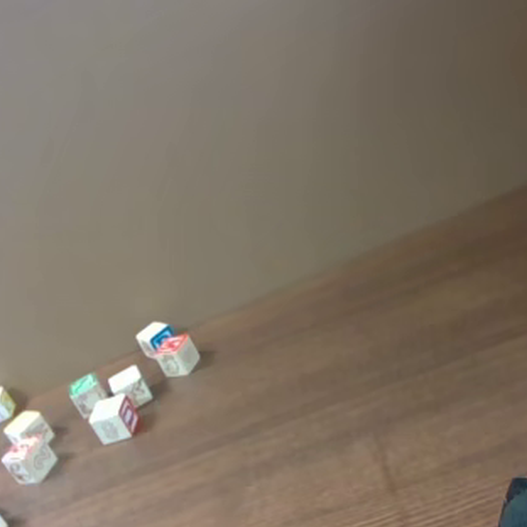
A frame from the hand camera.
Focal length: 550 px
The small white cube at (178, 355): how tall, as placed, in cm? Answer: 3.0 centimeters.
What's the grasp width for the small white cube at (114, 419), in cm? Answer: 4.3 centimeters.
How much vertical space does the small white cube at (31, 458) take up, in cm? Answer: 3.0 centimeters.
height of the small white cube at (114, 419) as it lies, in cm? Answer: 3.1 centimeters.
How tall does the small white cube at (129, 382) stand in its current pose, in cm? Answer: 3.0 centimeters.
